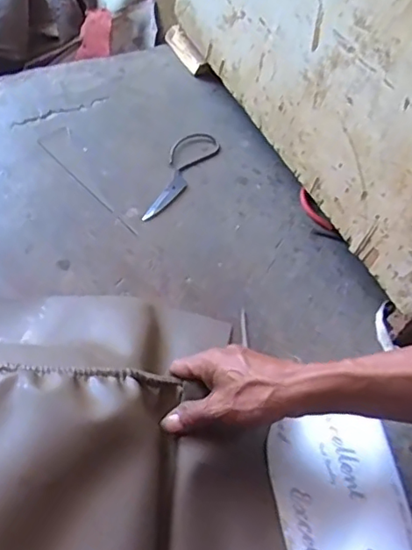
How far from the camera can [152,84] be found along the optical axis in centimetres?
85.8

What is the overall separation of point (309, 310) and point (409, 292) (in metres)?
0.118

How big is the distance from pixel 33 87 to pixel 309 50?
15.70 inches

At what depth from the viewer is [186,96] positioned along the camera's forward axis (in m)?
0.865

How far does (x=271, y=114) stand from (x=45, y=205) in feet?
1.047

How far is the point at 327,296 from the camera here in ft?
2.381

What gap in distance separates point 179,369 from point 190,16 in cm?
58.5

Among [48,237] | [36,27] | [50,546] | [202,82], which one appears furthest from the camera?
[36,27]

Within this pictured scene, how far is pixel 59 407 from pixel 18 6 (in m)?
0.755

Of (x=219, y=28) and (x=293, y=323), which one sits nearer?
(x=293, y=323)

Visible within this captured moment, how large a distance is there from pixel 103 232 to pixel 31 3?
0.520m

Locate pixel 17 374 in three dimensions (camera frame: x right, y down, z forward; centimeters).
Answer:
(-16.0, 8.4, 46.0)

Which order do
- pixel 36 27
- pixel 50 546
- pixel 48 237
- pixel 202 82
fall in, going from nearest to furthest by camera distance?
pixel 50 546
pixel 48 237
pixel 202 82
pixel 36 27

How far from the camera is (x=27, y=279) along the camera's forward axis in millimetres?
639

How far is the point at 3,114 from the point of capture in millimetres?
775

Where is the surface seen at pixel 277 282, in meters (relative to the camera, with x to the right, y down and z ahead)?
(0.085, 0.008, 0.717)

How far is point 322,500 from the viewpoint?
538 mm

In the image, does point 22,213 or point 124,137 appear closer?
point 22,213

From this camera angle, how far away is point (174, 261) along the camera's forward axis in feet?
2.286

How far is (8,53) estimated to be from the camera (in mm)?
890

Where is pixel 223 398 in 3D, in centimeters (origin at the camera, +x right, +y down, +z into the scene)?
(1.3, 10.6, 48.7)

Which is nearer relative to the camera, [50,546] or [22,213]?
[50,546]

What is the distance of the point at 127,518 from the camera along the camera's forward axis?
43.7 cm
